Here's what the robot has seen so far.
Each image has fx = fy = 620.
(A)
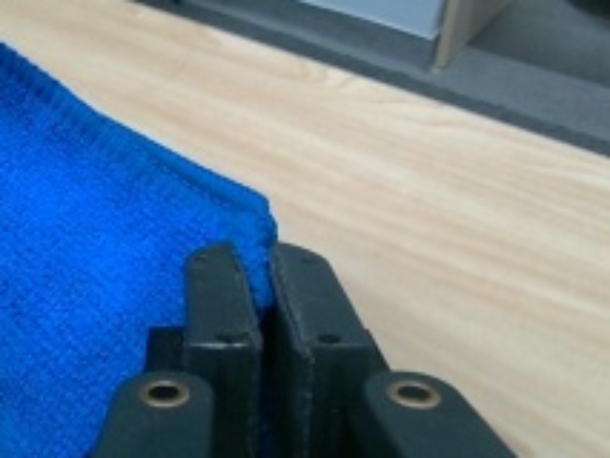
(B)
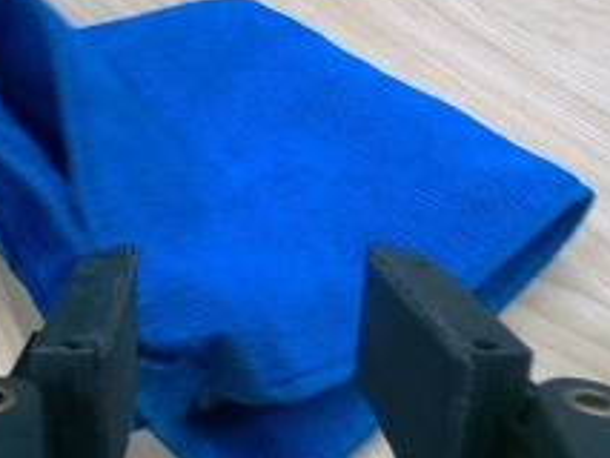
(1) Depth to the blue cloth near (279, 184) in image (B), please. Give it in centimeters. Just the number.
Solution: 20.0
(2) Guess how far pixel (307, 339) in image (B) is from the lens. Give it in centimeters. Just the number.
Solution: 15.4
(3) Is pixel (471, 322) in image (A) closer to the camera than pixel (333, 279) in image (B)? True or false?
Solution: false
